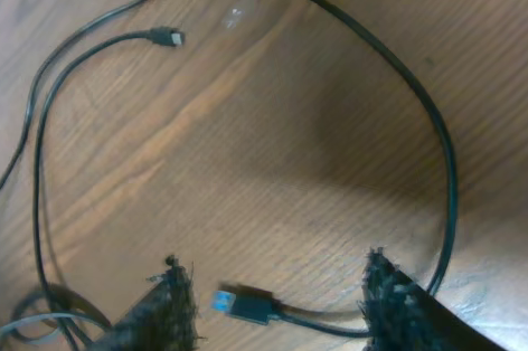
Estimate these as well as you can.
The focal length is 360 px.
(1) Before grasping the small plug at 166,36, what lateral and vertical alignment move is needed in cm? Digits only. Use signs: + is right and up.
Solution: (-8.0, +4.8)
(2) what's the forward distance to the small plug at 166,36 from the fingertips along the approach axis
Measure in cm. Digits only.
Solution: 22.2
